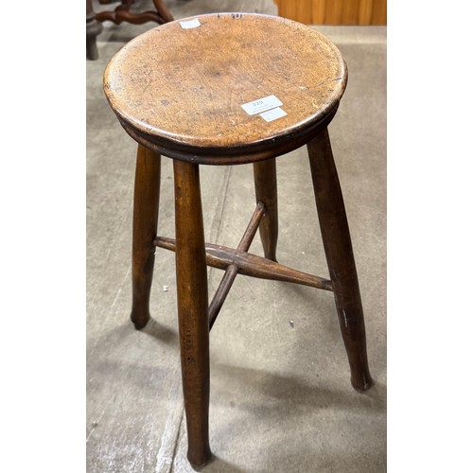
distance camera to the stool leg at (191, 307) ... 1.28 metres
